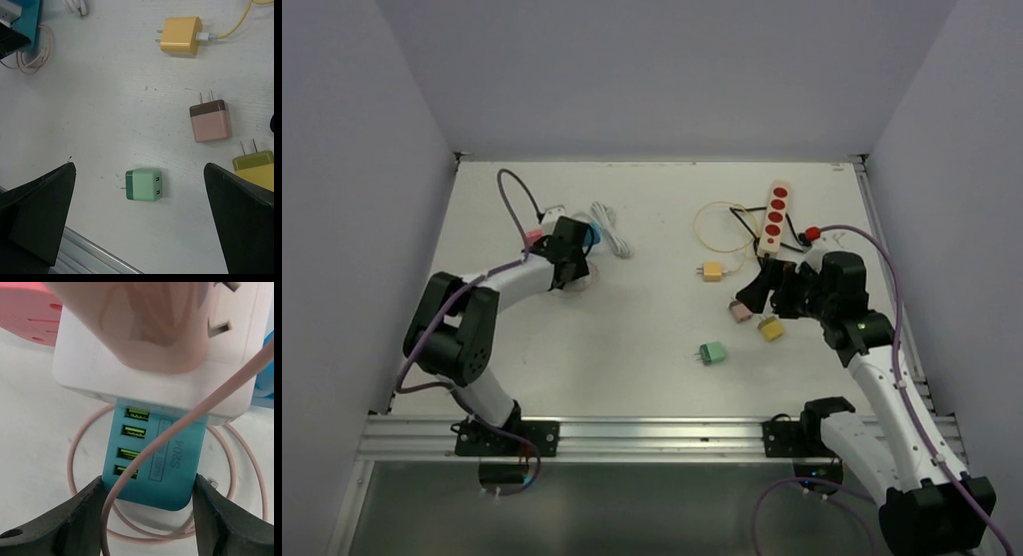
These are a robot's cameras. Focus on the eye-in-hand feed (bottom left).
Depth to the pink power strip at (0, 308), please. Roughly 11.1 cm
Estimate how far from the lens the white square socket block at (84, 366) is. Roughly 9.6 cm
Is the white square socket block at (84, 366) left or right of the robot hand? Left
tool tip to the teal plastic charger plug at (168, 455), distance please Roughly 2.5 cm
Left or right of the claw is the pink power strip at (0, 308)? Left
